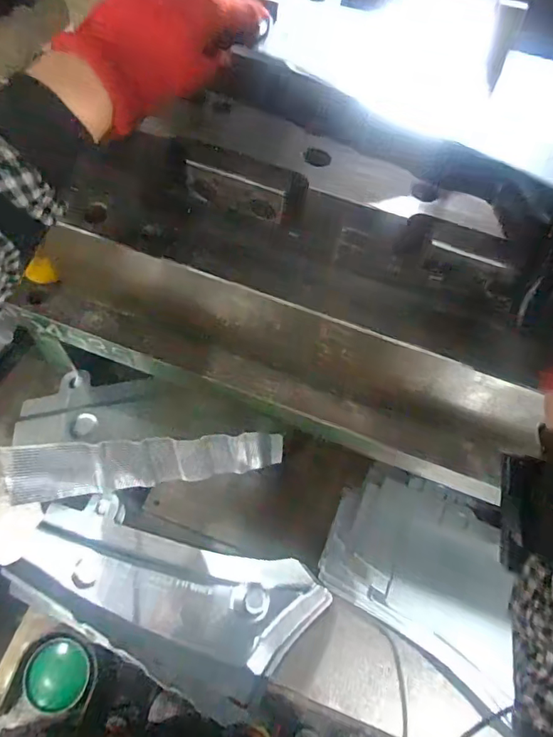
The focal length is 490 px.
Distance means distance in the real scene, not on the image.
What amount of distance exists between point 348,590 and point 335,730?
0.181 metres

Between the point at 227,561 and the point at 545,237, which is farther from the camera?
the point at 227,561

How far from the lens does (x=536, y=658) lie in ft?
0.884

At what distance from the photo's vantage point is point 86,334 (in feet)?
1.577

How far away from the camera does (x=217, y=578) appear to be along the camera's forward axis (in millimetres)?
529

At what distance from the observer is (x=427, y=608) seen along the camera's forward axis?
1.644 ft

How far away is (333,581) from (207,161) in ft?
1.438

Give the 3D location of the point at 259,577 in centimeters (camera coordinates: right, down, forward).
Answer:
(-1.9, 21.9, 53.4)

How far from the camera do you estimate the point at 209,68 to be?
0.300 m

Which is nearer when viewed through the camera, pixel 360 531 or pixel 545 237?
pixel 545 237

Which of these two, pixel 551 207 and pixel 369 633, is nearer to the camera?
pixel 551 207

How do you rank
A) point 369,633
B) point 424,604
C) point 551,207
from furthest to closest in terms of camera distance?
point 369,633
point 424,604
point 551,207

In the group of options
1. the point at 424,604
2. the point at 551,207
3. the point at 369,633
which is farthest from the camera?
the point at 369,633

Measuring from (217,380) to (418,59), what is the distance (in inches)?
12.93

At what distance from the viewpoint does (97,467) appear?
51.0cm

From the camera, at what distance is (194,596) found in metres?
0.528

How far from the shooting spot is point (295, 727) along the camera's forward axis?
577 mm

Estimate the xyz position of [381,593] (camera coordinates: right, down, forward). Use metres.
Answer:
(0.106, 0.227, 0.517)

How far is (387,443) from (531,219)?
0.238 metres

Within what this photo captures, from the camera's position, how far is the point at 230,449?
499mm

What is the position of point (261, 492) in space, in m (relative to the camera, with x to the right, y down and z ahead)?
(-0.020, 0.150, 0.609)

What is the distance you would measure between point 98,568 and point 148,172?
408 mm

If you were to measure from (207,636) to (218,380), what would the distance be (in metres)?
0.265
